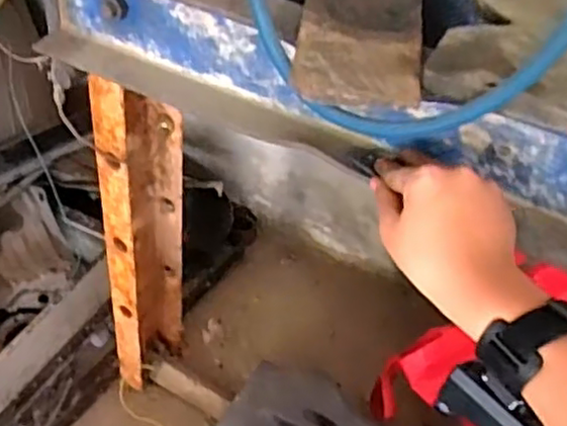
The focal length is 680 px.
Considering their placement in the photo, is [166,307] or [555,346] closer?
[555,346]

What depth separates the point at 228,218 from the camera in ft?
4.160

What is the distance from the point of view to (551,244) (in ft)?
1.606

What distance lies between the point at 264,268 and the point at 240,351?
0.174 metres

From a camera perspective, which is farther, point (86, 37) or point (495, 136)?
point (86, 37)

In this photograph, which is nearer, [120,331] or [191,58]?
[191,58]

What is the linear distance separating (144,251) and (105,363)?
22.7 cm

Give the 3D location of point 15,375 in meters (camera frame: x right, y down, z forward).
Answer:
(-0.371, 0.225, 0.907)

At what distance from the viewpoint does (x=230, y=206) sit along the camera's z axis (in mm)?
1282

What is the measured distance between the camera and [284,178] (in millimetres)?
1249

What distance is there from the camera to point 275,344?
3.767 feet

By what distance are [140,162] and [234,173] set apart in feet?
1.483

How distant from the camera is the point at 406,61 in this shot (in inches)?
18.20

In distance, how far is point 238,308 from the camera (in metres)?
1.180

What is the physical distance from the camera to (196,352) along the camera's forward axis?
1.103m

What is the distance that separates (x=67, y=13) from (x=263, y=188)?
672 mm

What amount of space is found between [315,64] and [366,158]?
10.5cm

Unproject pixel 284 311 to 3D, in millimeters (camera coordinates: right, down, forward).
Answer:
(0, 173, 1180)

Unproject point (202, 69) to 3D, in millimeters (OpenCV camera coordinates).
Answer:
(-71, -123, 598)

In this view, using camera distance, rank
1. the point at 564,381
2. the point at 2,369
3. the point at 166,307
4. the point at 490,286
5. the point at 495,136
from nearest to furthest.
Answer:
the point at 564,381 < the point at 490,286 < the point at 495,136 < the point at 2,369 < the point at 166,307

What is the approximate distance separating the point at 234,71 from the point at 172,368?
2.014 feet

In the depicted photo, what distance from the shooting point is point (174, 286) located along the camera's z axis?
1000 mm

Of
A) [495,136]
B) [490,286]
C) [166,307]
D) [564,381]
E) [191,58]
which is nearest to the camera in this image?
[564,381]
